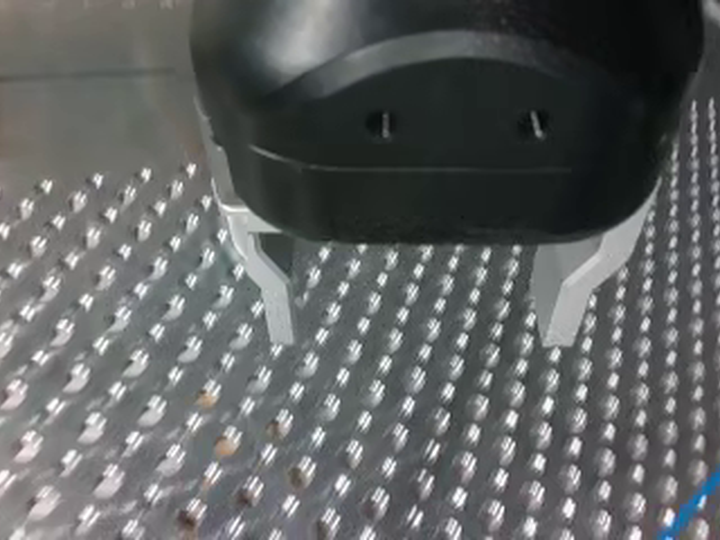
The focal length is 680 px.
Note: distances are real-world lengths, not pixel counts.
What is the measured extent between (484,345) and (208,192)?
0.460 ft

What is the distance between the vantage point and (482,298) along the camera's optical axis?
1.029ft

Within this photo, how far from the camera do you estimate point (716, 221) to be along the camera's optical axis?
0.401 metres

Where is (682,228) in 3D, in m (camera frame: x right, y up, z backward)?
(0.183, 0.024, -0.388)

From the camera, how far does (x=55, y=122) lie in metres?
0.309

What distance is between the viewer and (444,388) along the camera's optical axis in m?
0.277

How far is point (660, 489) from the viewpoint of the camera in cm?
27.6

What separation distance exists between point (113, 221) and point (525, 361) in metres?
0.184

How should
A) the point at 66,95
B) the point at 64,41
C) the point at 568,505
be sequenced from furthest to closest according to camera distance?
the point at 64,41 > the point at 66,95 > the point at 568,505

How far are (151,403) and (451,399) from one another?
11.5 centimetres

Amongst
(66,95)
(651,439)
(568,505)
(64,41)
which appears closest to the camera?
(568,505)

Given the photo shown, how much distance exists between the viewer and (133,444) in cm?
23.0

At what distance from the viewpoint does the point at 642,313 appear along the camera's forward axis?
1.100 feet

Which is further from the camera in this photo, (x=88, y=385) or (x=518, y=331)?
(x=518, y=331)

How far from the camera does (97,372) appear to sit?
243mm

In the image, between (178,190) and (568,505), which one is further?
(178,190)

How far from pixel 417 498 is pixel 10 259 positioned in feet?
0.577

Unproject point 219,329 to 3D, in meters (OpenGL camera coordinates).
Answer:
(-0.055, -0.023, -0.266)

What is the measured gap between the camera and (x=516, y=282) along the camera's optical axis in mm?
325

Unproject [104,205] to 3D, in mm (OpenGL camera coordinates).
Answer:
(-106, 27, -288)

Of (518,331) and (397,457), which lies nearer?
(397,457)

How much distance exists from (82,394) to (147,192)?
0.099 m

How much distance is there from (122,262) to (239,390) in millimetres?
72
